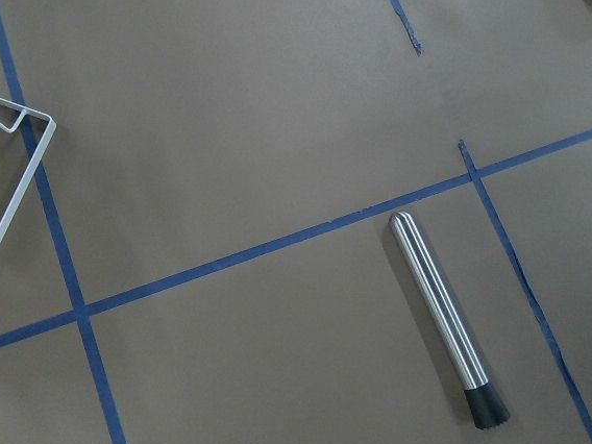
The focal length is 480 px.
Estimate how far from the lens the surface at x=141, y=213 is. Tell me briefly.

Somewhere near 17.3 inches.

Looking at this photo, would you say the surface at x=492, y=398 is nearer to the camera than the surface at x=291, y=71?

yes

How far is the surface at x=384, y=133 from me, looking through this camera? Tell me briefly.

Approximately 19.7 inches.

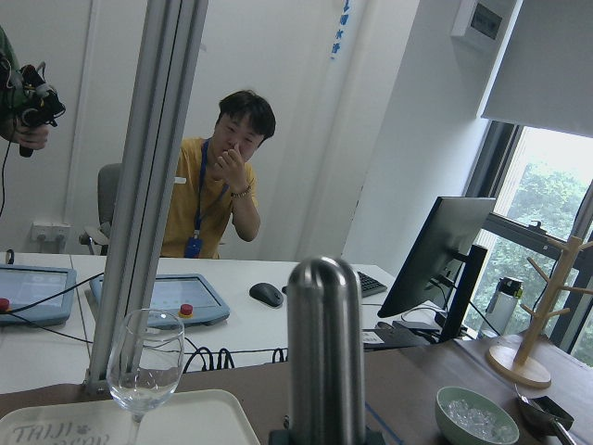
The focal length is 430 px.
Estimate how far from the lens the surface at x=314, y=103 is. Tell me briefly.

Somewhere near 104.6 inches.

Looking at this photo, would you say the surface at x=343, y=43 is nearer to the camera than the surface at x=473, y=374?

no

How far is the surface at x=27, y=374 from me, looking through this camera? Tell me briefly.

Approximately 29.6 inches.

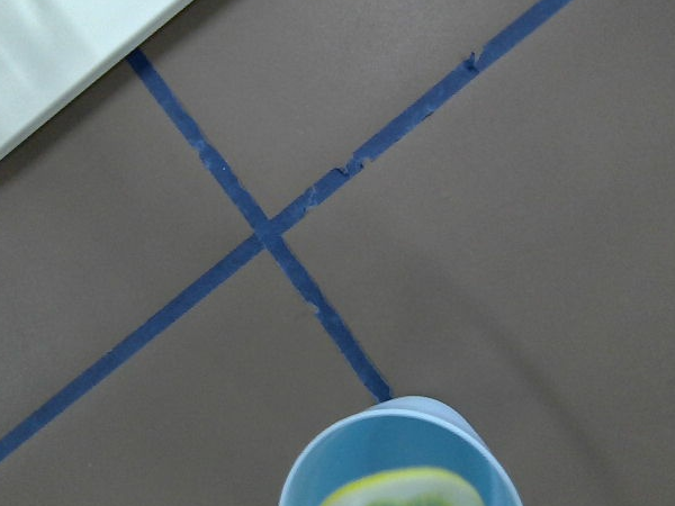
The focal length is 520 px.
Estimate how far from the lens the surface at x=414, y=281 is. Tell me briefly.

Somewhere near 9.6 inches.

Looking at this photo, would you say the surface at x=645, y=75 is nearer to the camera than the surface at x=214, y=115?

yes

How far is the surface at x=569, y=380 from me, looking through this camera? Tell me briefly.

Approximately 8.9 inches.

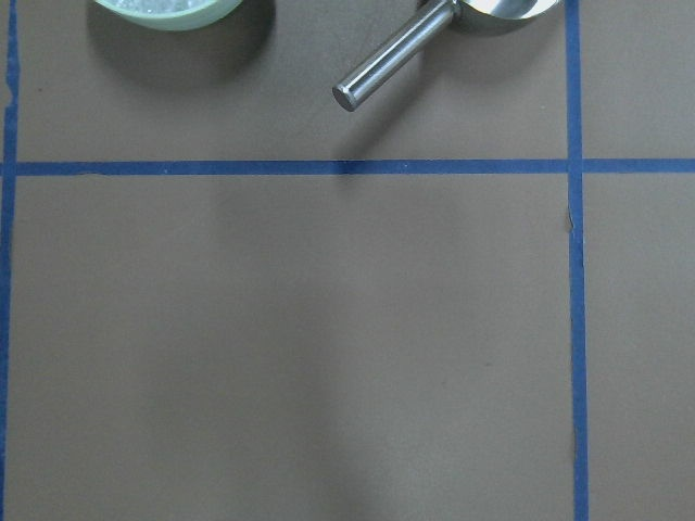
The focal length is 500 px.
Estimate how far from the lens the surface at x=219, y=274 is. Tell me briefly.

Somewhere near 13.8 inches.

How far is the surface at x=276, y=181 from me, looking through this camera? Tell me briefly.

Approximately 13.9 inches.

